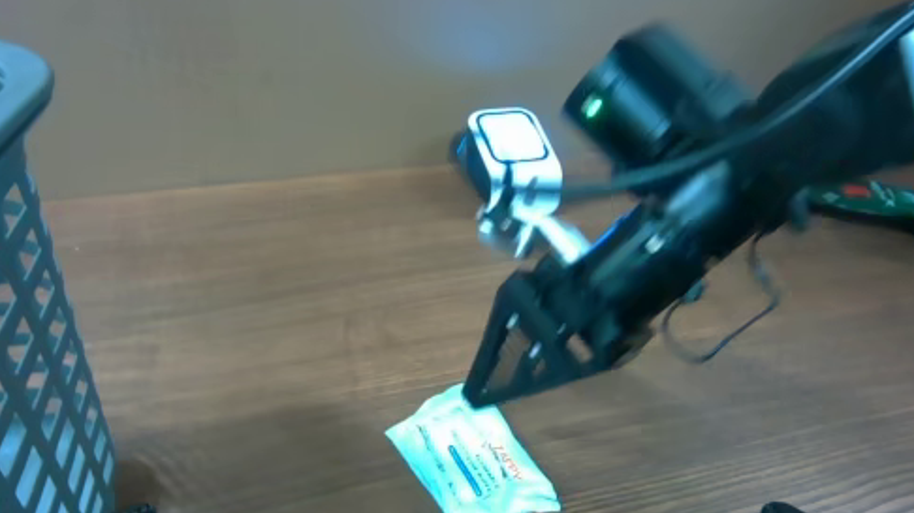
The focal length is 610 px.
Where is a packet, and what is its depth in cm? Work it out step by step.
Position in the image: (488, 485)
Endpoints: (429, 491), (517, 441)
Size in the image = sqrt((517 - 429)^2 + (491 - 441)^2) = 101 px
Actual size ≈ 6.8 cm
Depth = focal length * actual size / size in the image = 610 * 6.8 / 101 = 41.1 cm
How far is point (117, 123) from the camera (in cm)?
66.0
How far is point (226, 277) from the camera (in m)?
0.601
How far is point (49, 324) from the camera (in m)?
0.295
